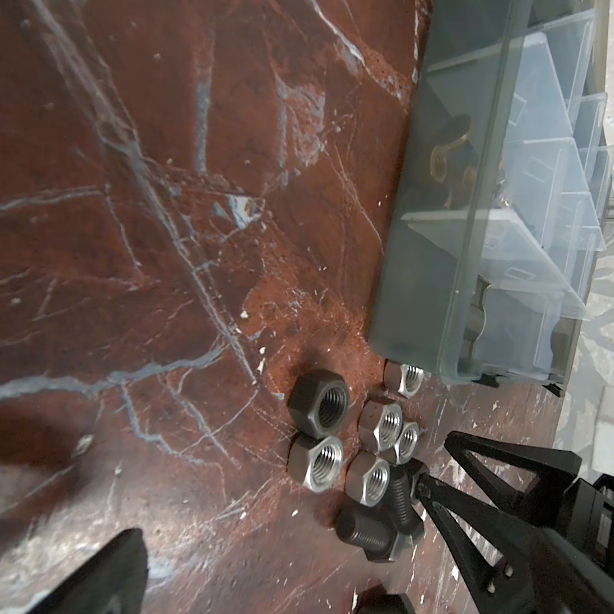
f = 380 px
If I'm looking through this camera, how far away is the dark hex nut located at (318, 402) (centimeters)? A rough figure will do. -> approx. 15 centimeters
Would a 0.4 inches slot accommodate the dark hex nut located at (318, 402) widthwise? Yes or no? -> no
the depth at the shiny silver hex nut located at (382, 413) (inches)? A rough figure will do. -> approx. 8 inches
